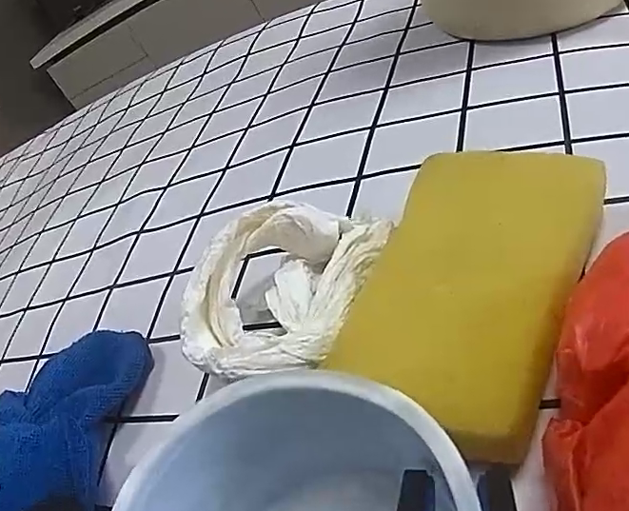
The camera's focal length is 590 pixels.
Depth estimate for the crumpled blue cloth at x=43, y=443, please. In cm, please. Approximately 19.9 cm.
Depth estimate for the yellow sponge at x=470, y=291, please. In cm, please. Approximately 15.3 cm.
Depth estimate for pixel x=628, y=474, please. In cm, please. Approximately 8.1 cm.
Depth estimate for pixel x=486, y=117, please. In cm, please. Approximately 24.6 cm.
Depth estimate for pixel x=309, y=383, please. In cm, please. Approximately 12.2 cm.
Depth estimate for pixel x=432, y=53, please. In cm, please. Approximately 31.3 cm.
